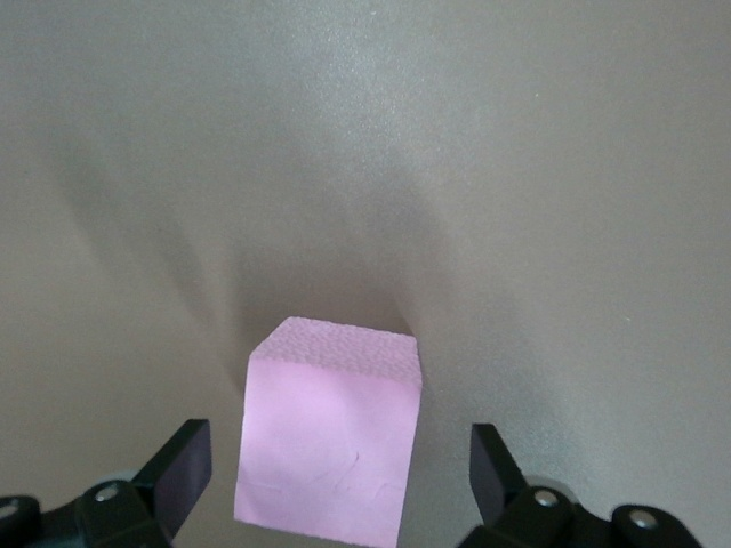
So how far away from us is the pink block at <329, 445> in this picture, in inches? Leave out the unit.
6.0

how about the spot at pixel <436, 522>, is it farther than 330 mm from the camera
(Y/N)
N.

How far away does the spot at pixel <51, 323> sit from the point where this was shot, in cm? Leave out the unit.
21.7

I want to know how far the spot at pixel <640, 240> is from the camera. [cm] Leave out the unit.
19.5

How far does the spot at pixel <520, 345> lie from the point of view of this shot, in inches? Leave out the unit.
8.0

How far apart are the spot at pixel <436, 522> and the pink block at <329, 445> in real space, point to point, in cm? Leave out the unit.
10.3

